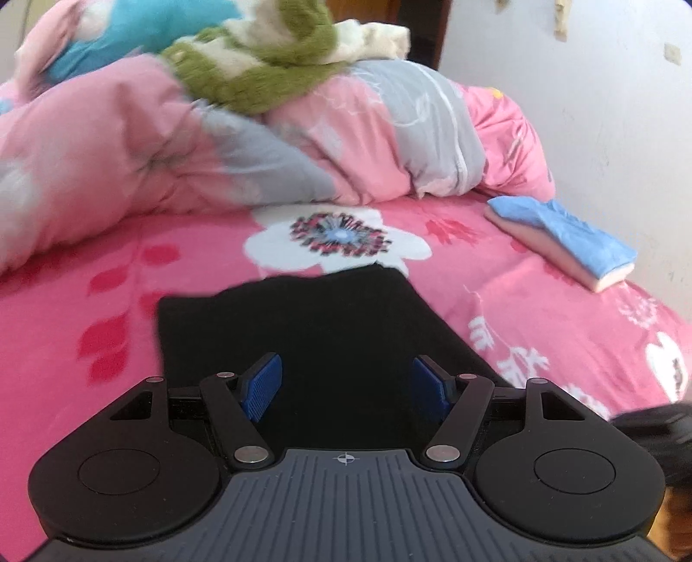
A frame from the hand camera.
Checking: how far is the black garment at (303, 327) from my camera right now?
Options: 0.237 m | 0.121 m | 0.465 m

0.237 m

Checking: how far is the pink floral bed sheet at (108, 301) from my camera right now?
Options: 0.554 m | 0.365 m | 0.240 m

0.240 m

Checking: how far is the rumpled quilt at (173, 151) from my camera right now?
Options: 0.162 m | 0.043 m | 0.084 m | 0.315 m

0.315 m

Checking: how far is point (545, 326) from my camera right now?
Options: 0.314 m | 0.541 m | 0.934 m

0.314 m

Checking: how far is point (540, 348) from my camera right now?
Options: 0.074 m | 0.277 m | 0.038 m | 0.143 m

0.277 m

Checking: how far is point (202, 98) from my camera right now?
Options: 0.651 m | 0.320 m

0.320 m

